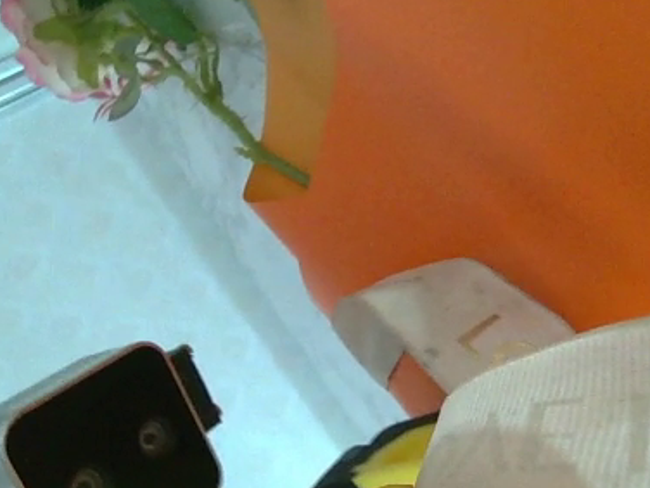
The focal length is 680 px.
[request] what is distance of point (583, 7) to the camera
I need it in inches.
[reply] 3.6 inches.
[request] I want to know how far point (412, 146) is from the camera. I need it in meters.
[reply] 0.152 meters.
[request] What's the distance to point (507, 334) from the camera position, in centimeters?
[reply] 13.8 centimeters.
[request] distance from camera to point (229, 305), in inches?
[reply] 26.5 inches.
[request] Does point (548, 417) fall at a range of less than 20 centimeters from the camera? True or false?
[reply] True.
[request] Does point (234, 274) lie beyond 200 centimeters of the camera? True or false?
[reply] False.
